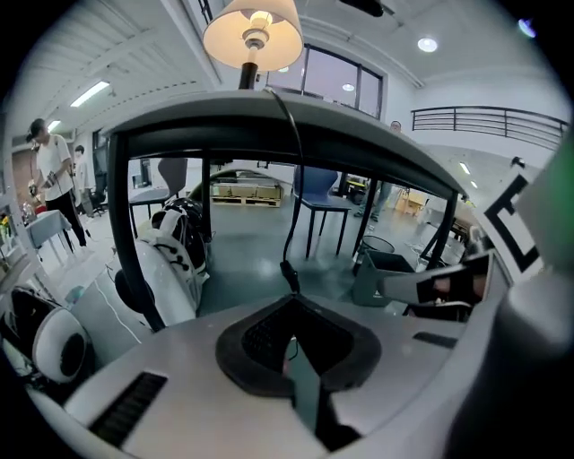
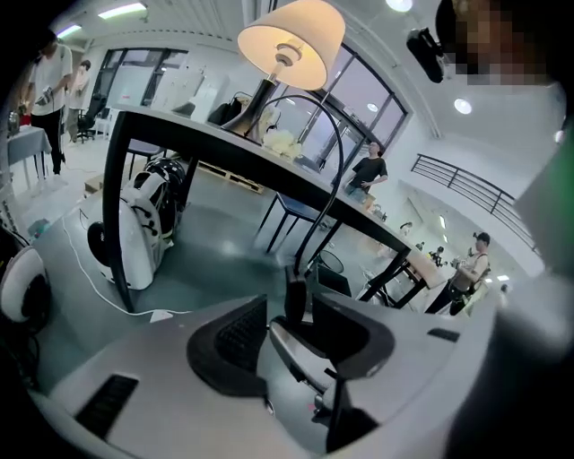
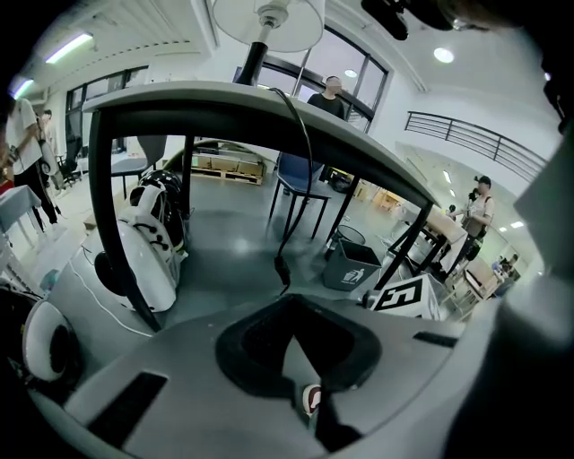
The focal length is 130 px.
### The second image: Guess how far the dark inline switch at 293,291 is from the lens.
0.4 feet

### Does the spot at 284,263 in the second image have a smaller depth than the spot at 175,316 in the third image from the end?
no

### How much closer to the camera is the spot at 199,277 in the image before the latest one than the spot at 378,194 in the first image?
5.0 feet

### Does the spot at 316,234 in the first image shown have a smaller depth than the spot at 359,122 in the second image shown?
yes

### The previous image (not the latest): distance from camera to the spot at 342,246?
7.2 feet

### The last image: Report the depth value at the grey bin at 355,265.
2.3 feet

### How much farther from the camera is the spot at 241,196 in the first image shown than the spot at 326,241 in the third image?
2.6 feet

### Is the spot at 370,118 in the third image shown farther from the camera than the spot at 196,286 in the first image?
yes

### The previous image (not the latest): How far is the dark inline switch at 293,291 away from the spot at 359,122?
15.3 feet

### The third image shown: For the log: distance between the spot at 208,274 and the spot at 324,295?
2.3 feet

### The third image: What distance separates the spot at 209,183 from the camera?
5.5 feet

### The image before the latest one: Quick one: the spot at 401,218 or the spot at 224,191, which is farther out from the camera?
the spot at 401,218

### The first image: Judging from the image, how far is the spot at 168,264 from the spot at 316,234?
4.3 feet

